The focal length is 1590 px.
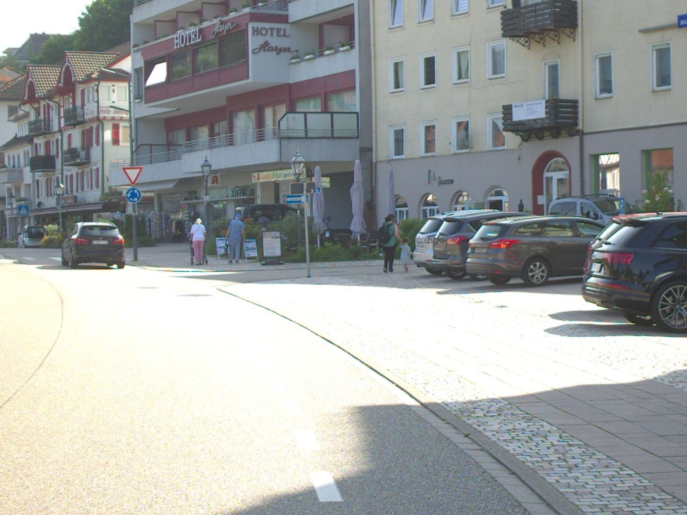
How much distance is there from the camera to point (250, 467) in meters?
10.4

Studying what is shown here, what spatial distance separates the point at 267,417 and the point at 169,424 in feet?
3.05

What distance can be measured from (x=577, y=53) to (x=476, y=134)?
6615 millimetres

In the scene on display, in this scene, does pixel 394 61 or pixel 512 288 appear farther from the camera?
pixel 394 61

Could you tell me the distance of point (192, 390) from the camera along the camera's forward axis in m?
15.2

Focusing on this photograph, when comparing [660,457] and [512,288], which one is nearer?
[660,457]

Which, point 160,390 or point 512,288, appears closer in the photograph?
point 160,390

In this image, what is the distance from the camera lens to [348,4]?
7467cm

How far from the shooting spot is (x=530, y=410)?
13568 mm

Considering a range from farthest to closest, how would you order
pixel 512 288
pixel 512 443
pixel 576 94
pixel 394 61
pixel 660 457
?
pixel 394 61 → pixel 576 94 → pixel 512 288 → pixel 512 443 → pixel 660 457

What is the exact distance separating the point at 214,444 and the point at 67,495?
2.28 metres

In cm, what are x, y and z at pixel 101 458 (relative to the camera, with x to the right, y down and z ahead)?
(-164, 136, 1085)

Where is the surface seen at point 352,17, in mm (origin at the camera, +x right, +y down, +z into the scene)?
(452, -11637, 77729)

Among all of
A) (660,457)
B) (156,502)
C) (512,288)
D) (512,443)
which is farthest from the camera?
(512,288)

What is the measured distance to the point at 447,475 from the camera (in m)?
10.0

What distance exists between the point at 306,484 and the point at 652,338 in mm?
11936

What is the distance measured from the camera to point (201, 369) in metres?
17.4

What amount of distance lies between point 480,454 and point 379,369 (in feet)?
22.4

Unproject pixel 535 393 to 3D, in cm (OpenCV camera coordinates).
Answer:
(178, 126, 1475)

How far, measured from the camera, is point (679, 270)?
72.9ft

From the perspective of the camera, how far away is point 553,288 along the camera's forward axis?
33.3m

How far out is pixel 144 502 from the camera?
9.01 meters

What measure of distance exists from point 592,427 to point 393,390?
3.60 metres
